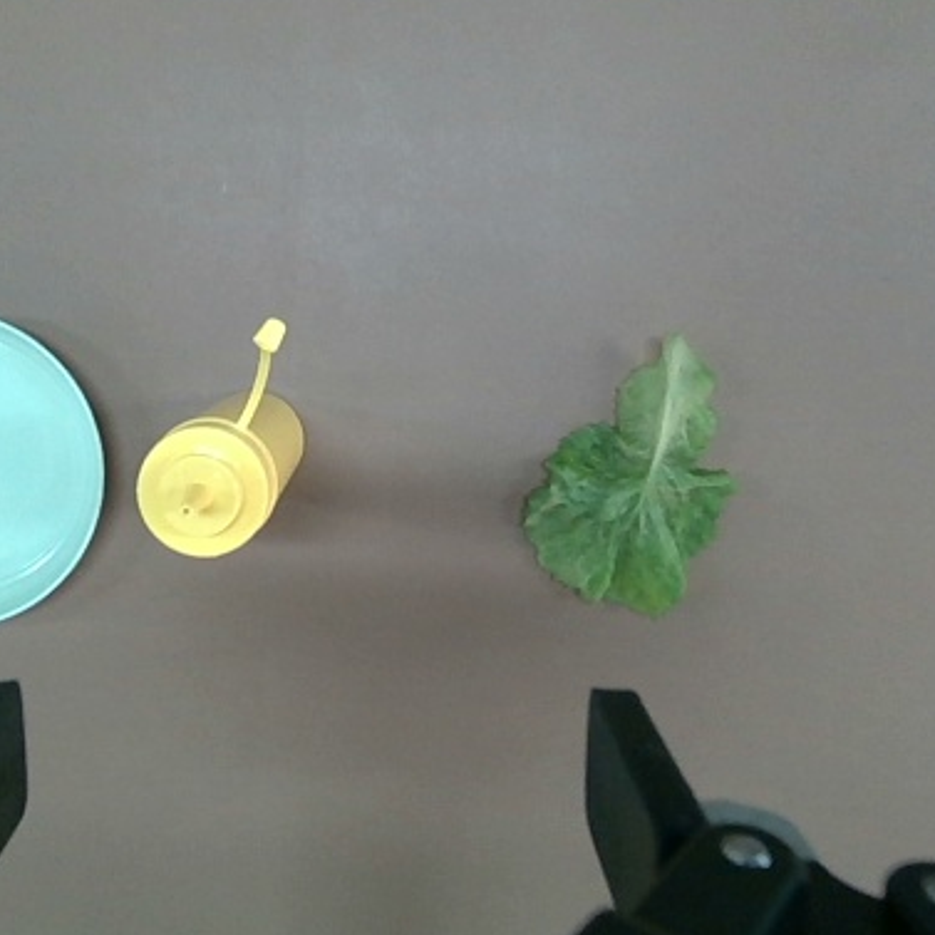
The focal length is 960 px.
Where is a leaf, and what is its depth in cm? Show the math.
Position in the image: (623, 509)
Endpoints: (580, 594), (701, 363)
Size in pixels = sqrt((701 - 580)^2 + (594 - 363)^2) = 261 px
Real size ≈ 16.2 cm
Depth = focal length * real size / size in pixels = 960 * 16.2 / 261 = 59.6 cm
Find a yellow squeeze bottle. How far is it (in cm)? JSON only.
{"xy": [214, 477], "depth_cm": 43.2}
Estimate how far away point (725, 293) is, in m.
0.59
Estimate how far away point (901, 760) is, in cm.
60.8
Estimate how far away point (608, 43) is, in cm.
58.4
